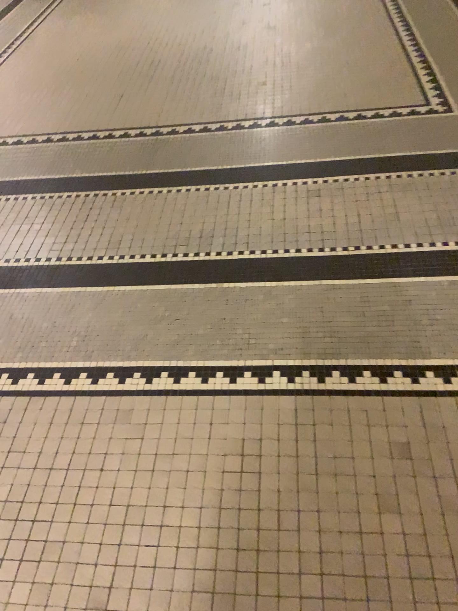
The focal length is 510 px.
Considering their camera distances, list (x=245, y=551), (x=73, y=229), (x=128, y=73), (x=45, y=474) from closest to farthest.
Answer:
1. (x=245, y=551)
2. (x=45, y=474)
3. (x=73, y=229)
4. (x=128, y=73)

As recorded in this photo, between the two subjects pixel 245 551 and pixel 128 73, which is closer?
pixel 245 551

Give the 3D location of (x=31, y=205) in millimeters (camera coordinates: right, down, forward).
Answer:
(-855, -407, 2199)

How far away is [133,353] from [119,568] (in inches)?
23.3

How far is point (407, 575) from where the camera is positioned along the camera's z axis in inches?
40.3

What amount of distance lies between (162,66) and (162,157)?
1163mm

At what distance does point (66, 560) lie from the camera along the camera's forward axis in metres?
1.12

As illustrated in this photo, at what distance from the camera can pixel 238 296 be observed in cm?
164

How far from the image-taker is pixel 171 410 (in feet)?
4.47

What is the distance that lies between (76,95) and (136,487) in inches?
97.3

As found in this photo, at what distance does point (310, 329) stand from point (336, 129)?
1.23 meters

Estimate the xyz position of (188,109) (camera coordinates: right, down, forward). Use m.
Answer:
(-0.21, -0.99, 2.65)

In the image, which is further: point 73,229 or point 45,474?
point 73,229

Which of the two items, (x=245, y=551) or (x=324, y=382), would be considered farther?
(x=324, y=382)

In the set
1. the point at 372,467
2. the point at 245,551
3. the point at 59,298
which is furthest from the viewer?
the point at 59,298

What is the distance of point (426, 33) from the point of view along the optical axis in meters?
2.97

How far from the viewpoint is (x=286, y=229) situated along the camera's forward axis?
1.85 m

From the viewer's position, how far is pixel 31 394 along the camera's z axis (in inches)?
57.4

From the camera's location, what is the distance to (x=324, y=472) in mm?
1190

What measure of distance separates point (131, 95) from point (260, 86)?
73 cm

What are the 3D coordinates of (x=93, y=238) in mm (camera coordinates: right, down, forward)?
(-520, -233, 1952)

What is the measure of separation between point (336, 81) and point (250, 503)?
228 centimetres

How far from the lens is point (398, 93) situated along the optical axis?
8.22ft
